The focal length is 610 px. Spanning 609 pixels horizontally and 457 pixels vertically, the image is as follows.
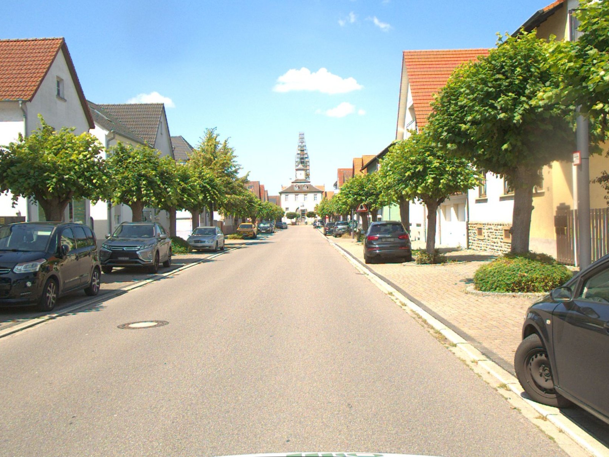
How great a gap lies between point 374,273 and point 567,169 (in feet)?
22.0

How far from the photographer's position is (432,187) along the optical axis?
2094 centimetres

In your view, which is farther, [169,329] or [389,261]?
[389,261]

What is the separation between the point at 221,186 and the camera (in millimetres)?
45376

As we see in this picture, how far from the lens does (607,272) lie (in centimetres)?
449

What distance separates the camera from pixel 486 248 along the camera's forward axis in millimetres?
26590

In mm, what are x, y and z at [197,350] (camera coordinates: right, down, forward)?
(-1286, 1404, 7399)

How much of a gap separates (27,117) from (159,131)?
19.8m

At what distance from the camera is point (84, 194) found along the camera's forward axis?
1742 cm

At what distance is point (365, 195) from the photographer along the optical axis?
130 feet

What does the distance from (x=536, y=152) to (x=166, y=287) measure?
9.56m

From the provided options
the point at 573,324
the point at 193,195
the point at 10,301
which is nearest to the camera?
the point at 573,324

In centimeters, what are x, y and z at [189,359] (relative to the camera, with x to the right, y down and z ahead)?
(-131, 142, 701)

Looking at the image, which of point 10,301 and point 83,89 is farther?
point 83,89

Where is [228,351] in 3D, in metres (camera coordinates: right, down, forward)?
(-0.91, 1.39, 7.31)

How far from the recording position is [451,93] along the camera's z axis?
13672 millimetres

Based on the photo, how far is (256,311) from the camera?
10554mm

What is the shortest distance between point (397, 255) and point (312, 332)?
51.4ft

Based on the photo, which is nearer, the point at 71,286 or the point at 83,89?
the point at 71,286

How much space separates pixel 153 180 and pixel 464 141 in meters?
14.5

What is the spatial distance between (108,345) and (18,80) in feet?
63.3

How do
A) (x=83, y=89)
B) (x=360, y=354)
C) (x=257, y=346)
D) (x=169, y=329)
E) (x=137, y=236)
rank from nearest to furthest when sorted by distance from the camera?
(x=360, y=354)
(x=257, y=346)
(x=169, y=329)
(x=137, y=236)
(x=83, y=89)

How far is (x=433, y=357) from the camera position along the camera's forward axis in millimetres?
7192
